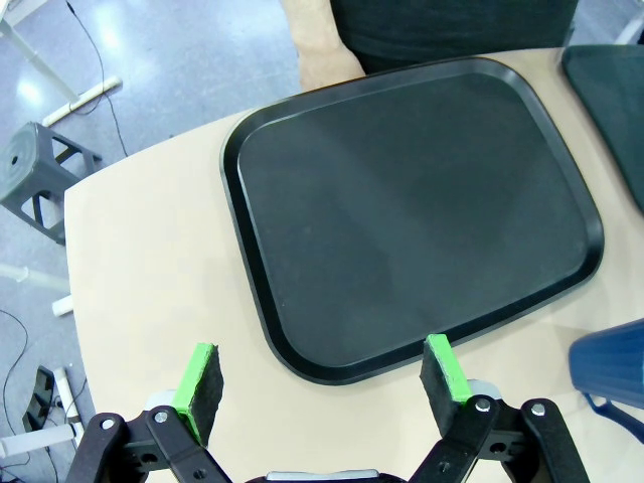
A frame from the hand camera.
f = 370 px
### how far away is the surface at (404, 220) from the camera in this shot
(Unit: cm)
31.3

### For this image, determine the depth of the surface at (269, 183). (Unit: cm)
32.7

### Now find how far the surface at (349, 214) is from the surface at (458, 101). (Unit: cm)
17.3

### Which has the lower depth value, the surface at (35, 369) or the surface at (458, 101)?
surface at (458, 101)

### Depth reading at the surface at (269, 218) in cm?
31.9

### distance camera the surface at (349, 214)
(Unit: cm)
31.6

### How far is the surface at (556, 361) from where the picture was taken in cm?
27.9

